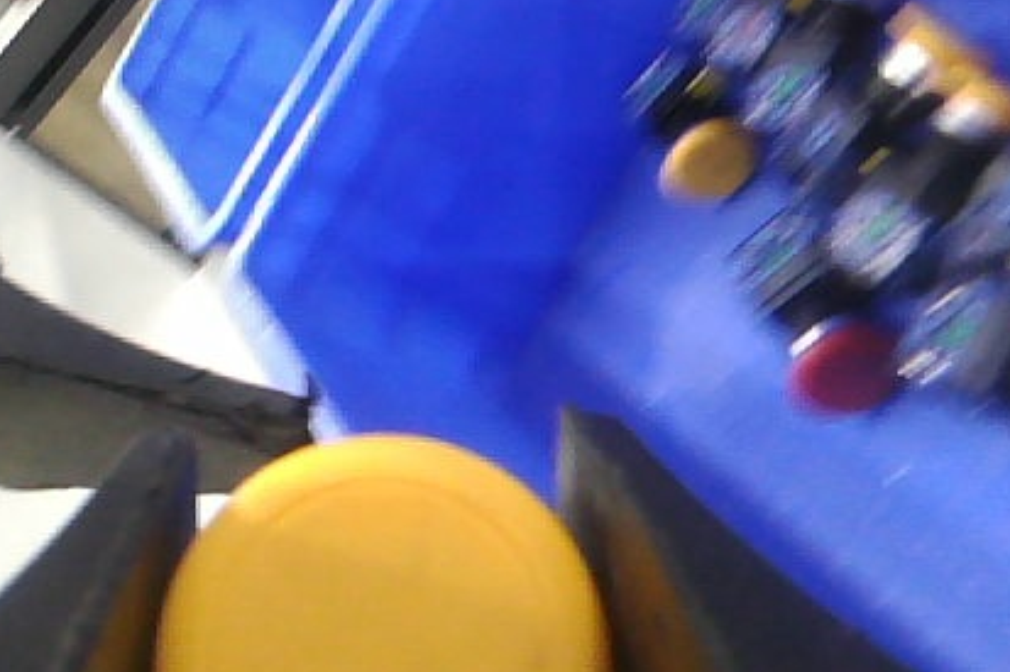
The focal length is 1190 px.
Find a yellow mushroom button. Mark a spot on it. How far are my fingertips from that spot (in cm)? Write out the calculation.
Where the fingertips would meet: at (378, 514), depth ~ 11.7 cm
Yellow mushroom button: at (387, 629), depth ~ 9.7 cm
Ahead = object depth - fingertip depth = 9.7 - 11.7 = -2.0 cm
Right of the fingertips ~ 0.1 cm
Down from the fingertips ~ 0.4 cm
Total distance = sqrt(ahead**2 + right**2 + down**2) = sqrt((-2.0)**2 + 0.1**2 + 0.4**2) = 2.0 cm
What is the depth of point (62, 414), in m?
0.204
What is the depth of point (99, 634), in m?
0.079
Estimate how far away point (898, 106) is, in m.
0.449
